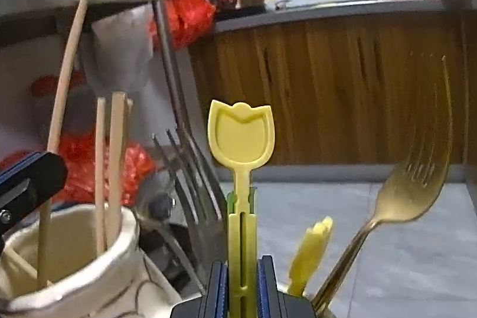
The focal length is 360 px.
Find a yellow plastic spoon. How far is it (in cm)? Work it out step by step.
Position in the image: (241, 132)
Edge pixels: (234, 211), (243, 103)
Apparent size = sqrt((243 - 234)^2 + (211 - 103)^2) = 108 px
True size ≈ 3.9 cm
Distance from the camera = focal length * true size / apparent size = 360 * 3.9 / 108 = 13.0 cm
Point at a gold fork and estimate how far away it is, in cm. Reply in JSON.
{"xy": [412, 188], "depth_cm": 11.8}
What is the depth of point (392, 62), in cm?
130.9
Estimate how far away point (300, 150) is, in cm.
163.0
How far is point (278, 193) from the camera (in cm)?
165.3
